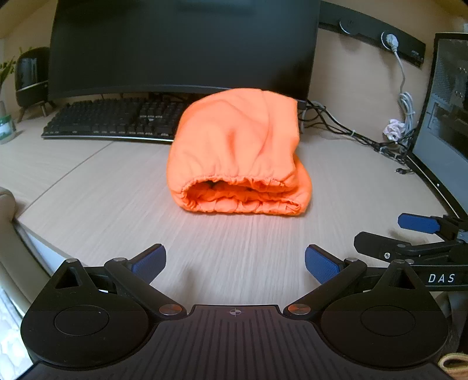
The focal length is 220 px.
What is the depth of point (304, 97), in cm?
34.3
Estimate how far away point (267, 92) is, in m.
0.33
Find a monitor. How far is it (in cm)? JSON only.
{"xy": [109, 46], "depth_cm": 34.3}
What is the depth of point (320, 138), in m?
0.49
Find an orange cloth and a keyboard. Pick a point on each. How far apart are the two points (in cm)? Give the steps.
Orange cloth: pixel (233, 160), depth ~ 22.5 cm
Keyboard: pixel (146, 120), depth ~ 37.4 cm
Offset in the image plane ~ 19.0 cm
Depth offset = 37.4 - 22.5 = 14.9 cm
Total distance = sqrt(offset in the image plane**2 + depth offset**2) = sqrt(19.0**2 + 14.9**2) = 24.1 cm
